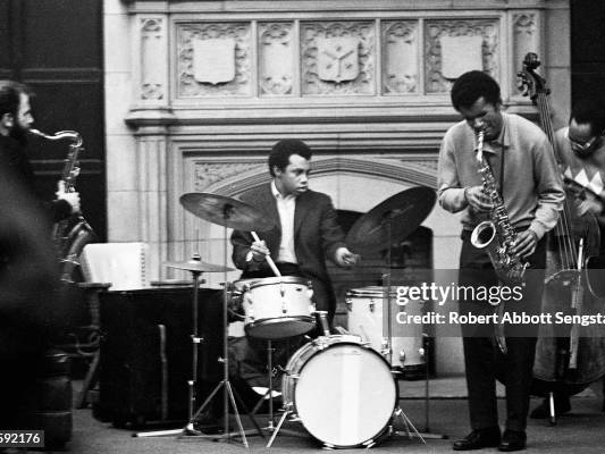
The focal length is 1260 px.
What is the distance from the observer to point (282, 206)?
8550 mm

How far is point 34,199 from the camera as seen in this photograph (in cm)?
229

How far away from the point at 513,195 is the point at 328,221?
1.71m

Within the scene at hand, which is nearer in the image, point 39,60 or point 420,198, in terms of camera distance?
point 420,198

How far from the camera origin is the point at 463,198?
23.0 ft

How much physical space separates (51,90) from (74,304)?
220cm

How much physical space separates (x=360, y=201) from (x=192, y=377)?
280 centimetres

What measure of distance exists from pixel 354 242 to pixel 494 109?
1.14 m

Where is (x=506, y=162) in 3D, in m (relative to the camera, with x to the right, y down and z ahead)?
(1.16, -0.36, 7.14)

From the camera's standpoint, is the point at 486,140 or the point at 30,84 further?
the point at 30,84

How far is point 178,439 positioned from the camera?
767cm

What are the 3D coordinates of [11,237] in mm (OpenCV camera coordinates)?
(-510, 19, 2222)

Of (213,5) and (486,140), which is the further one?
(213,5)

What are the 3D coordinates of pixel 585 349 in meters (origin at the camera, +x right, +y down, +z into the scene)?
(1.81, 0.78, 8.07)

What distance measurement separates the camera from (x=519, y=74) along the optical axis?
27.4ft

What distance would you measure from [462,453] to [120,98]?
466cm

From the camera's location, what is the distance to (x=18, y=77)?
34.1 feet

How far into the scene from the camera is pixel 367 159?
10337 millimetres

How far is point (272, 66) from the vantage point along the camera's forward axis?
10301 mm

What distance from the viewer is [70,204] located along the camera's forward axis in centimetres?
783

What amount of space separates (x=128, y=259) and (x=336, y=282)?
1.97 metres
